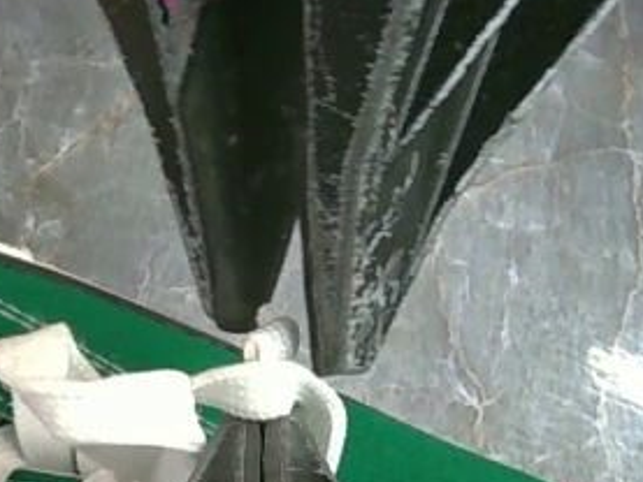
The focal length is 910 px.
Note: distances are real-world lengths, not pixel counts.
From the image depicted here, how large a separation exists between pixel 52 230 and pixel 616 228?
190mm

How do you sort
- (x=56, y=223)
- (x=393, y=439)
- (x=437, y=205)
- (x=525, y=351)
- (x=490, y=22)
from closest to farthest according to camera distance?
(x=490, y=22), (x=437, y=205), (x=393, y=439), (x=56, y=223), (x=525, y=351)

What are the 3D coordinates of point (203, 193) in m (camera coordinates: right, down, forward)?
(-0.017, -0.006, 0.127)

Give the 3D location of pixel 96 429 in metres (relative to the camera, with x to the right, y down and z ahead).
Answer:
(-0.033, 0.027, 0.129)

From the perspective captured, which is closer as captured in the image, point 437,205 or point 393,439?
point 437,205

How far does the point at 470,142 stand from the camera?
141 millimetres

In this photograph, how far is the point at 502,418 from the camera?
26.5 centimetres

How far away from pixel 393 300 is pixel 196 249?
0.099ft

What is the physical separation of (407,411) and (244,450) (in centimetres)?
14.0

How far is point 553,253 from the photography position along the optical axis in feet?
0.980

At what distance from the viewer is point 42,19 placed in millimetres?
253

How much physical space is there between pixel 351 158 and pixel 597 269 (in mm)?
214

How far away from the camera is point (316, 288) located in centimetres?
12.4

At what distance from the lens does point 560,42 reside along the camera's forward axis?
13.7 cm

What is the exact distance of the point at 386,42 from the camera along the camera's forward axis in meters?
0.098

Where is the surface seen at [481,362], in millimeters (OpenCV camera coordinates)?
(47, 36, 270)

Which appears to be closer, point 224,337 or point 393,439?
point 393,439

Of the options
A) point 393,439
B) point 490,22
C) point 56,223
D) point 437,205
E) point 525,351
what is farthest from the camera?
point 525,351

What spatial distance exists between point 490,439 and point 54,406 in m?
0.160

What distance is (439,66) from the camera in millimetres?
114

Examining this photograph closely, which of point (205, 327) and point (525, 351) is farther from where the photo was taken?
point (525, 351)

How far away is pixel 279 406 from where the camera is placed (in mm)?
134
